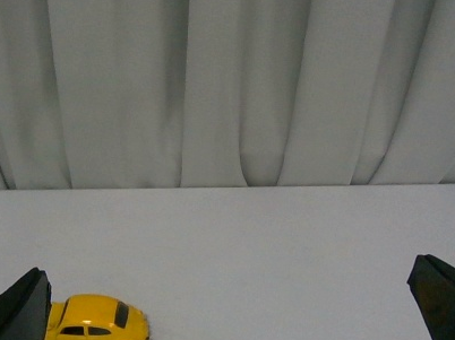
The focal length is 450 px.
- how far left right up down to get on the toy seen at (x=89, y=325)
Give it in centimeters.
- Move 7.6cm left and 21.8cm down.
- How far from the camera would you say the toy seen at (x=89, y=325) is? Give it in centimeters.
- Roughly 36.0cm from the viewpoint.
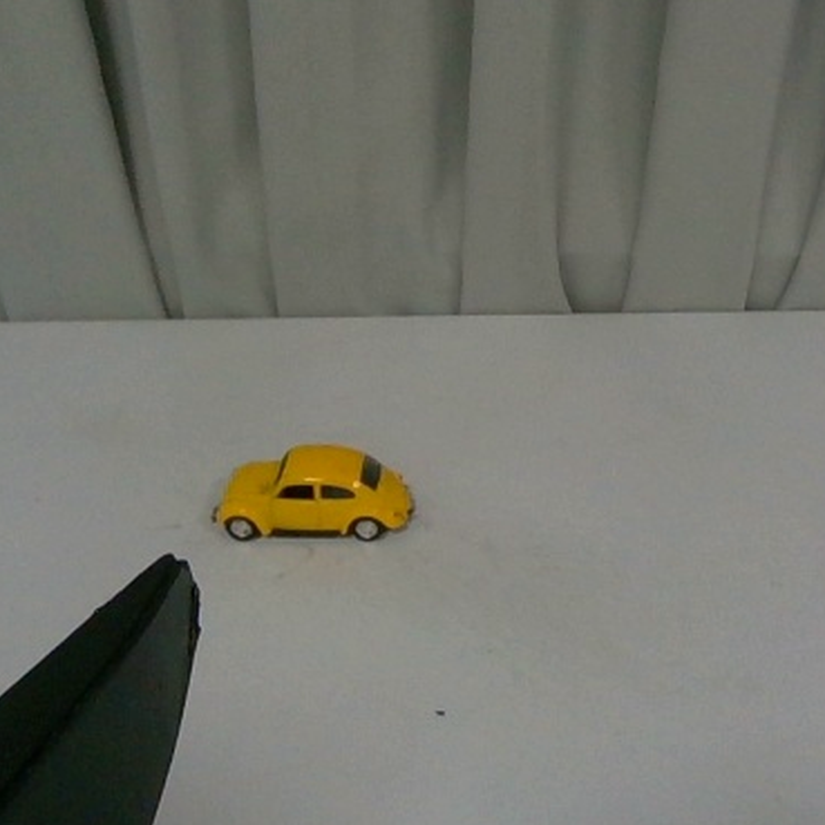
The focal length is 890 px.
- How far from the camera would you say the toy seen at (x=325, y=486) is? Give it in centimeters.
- Roughly 45.8cm from the viewpoint.
